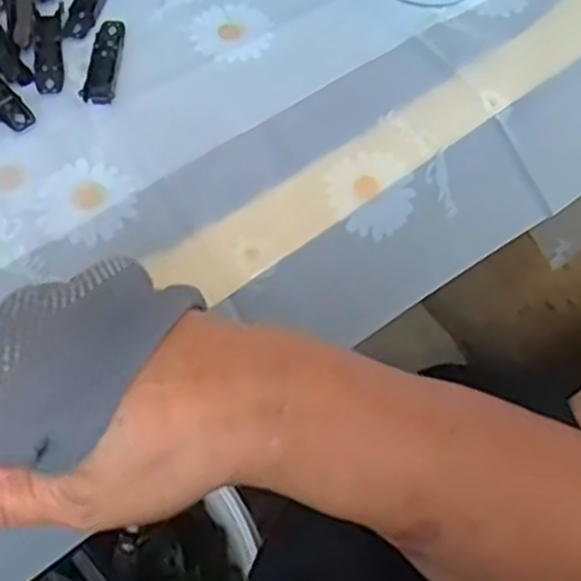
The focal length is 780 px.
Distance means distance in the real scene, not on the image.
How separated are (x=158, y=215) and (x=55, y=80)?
10.1 cm

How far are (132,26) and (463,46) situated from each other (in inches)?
7.52

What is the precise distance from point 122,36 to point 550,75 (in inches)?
9.53

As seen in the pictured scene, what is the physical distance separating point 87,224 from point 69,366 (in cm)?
13.2

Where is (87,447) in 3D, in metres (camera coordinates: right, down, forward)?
(-0.063, 0.048, 0.248)

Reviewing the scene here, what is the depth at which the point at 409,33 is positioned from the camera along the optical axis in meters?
0.444

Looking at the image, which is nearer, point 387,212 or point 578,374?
point 387,212

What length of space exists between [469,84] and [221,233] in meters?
0.166

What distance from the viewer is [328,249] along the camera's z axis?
38.9 centimetres

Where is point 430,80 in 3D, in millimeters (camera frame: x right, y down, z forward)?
(77, -117, 428)

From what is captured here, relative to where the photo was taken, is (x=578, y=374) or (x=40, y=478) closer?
(x=40, y=478)

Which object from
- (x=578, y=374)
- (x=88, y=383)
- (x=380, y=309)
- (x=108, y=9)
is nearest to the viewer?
(x=88, y=383)

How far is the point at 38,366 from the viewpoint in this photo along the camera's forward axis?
254 millimetres

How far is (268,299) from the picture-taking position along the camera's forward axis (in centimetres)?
37.7

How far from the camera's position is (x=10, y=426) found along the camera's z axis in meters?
0.247

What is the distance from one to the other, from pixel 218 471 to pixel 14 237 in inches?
6.77

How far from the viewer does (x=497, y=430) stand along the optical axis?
12.17 inches

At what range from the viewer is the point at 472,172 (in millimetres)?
422

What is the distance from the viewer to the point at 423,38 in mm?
441

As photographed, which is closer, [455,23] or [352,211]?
[352,211]

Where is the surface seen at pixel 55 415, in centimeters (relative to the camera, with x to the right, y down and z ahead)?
(-7.3, 3.8, 24.7)

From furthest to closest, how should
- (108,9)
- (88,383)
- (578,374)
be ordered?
1. (578,374)
2. (108,9)
3. (88,383)

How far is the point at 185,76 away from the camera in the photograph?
422mm
